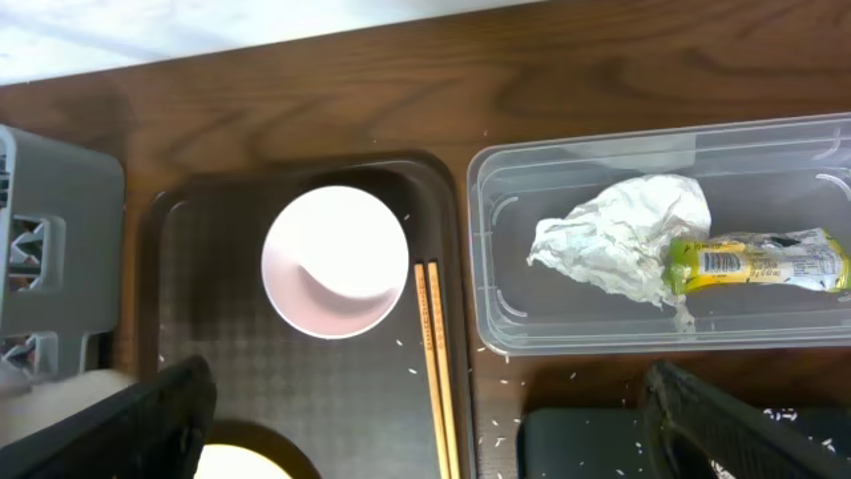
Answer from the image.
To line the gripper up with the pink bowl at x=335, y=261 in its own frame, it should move 7.8 centimeters to the left and 10.8 centimeters down.
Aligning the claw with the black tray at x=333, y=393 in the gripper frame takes 7.8 centimeters to the left and 20.7 centimeters down.
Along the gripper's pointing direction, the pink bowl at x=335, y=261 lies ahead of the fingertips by 26.9 centimeters.
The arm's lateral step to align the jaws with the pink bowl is 7.8 centimeters to the left.
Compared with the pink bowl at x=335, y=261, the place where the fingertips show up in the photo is lower.
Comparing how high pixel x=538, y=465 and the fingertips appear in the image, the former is lower.
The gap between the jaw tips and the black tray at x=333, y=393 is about 30.7 centimeters.
